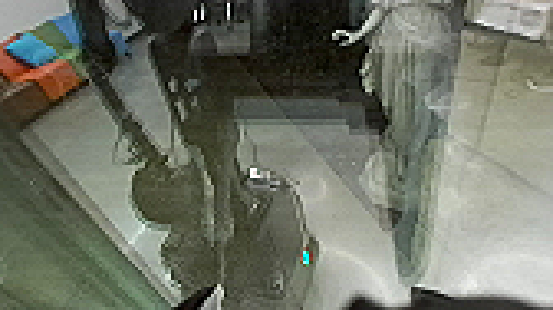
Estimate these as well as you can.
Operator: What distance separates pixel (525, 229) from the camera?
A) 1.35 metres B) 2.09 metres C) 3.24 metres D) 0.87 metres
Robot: A
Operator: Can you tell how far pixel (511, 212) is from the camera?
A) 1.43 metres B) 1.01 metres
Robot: A
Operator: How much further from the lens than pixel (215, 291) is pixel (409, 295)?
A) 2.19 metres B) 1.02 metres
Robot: B
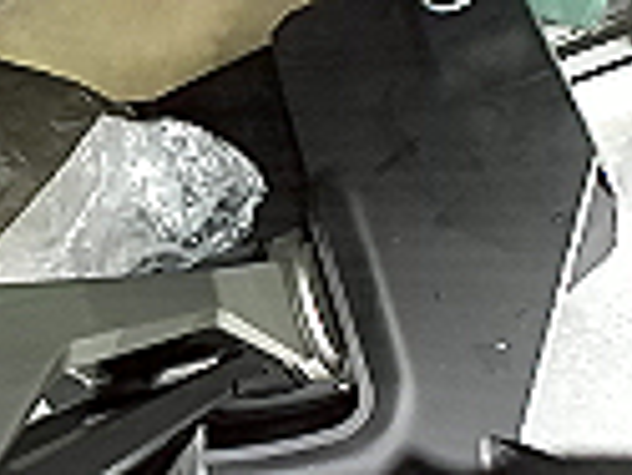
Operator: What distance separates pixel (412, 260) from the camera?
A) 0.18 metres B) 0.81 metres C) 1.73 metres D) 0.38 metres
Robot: D
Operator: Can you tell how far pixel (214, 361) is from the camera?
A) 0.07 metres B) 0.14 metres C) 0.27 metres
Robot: C
